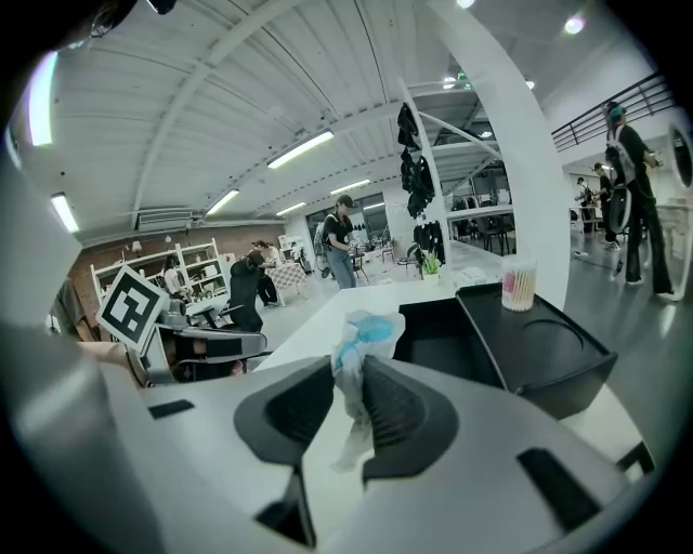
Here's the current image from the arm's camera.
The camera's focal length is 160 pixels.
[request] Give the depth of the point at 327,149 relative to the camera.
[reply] Its depth is about 286.6 centimeters.
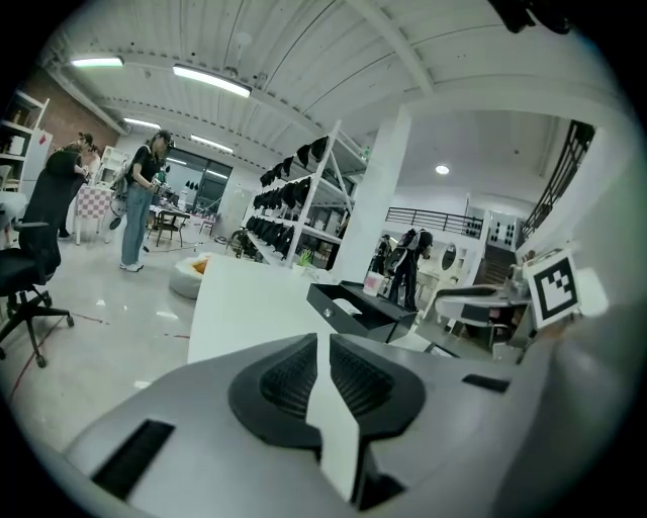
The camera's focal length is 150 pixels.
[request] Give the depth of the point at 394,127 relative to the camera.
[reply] Its depth is about 116.6 centimeters.
